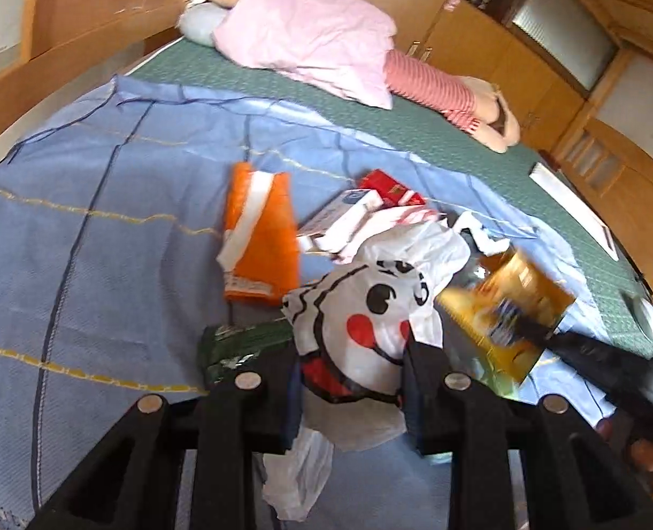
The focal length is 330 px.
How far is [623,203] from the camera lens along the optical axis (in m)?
1.08

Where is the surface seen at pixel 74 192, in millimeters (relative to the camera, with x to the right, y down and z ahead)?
(-261, -67, 258)

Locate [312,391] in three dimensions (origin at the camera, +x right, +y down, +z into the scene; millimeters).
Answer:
(-5, 41, 101)

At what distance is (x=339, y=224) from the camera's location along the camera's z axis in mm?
337

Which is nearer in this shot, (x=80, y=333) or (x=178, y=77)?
(x=80, y=333)

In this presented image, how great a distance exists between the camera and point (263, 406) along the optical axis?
0.07m

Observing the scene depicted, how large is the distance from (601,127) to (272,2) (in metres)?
1.75

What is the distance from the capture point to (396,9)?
3.298 ft

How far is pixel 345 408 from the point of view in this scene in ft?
0.32

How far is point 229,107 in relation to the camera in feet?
1.56

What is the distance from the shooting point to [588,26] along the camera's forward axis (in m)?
0.95

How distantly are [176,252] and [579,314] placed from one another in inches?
26.37

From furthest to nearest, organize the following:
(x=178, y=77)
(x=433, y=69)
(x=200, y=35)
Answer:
1. (x=433, y=69)
2. (x=200, y=35)
3. (x=178, y=77)

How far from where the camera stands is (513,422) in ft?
0.21

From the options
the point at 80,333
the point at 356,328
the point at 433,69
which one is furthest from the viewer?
the point at 433,69

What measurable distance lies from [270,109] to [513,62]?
1.36 metres

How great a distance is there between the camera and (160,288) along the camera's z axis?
0.805 feet

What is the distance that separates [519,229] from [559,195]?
2.389 ft

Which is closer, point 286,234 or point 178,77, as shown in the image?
point 286,234

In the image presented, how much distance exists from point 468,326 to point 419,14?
4.398 ft

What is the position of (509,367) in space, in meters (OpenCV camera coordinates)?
(0.150, 0.089, 0.235)

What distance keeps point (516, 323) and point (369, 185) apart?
0.933ft

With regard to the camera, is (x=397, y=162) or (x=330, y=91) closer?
(x=397, y=162)
